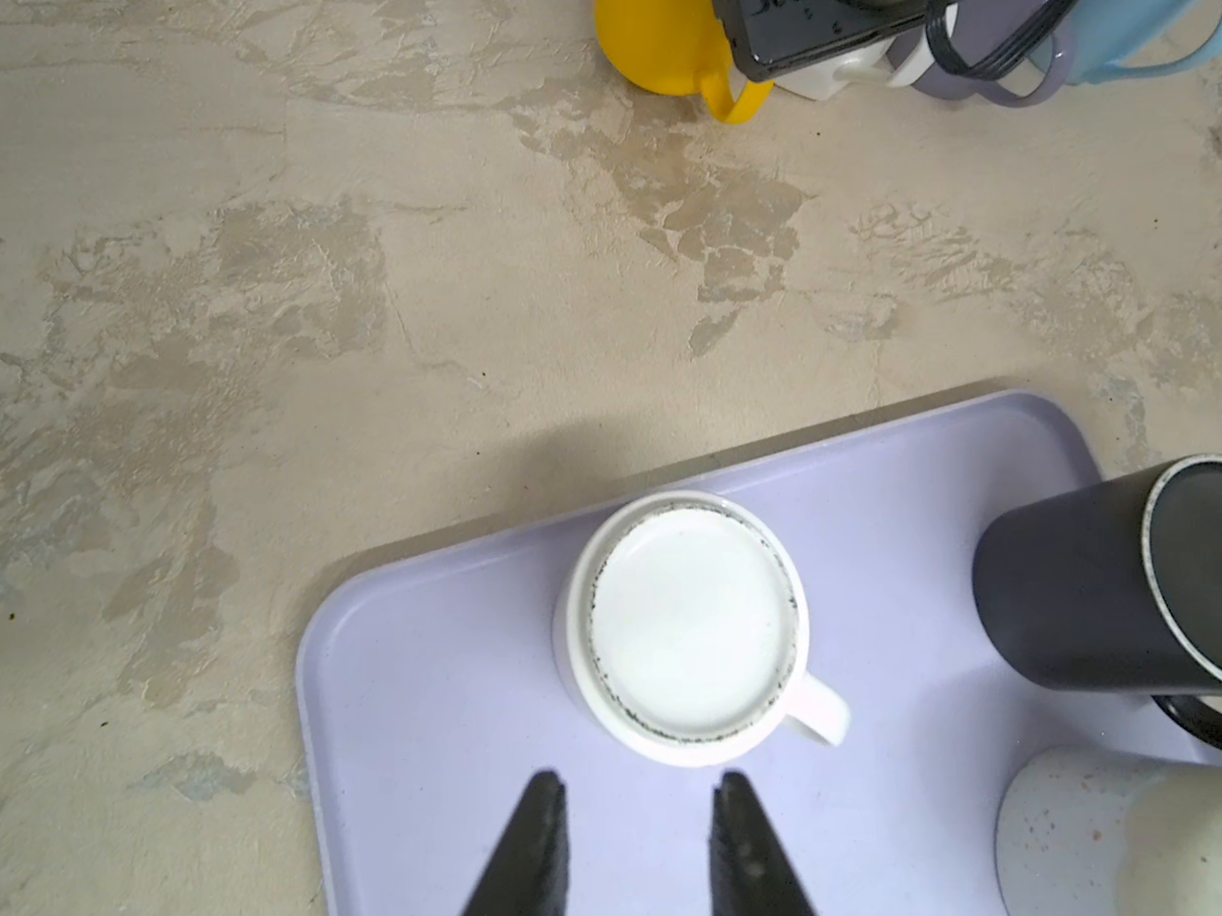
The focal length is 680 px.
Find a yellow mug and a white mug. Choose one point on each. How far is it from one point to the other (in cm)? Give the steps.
Yellow mug: at (688, 59), depth ≈ 32.8 cm
White mug: at (681, 625), depth ≈ 21.7 cm
Difference in the image plane ≈ 22.6 cm
Depth difference = 32.8 - 21.7 = 11.1 cm
Straight-line distance = √(difference in the image plane² + depth difference²) = √(22.6² + 11.1²) = 25.2 cm
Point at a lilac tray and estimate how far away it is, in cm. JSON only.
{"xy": [433, 705], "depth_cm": 27.1}
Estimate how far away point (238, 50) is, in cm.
34.9
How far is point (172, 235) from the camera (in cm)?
31.4
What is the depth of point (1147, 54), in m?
0.46
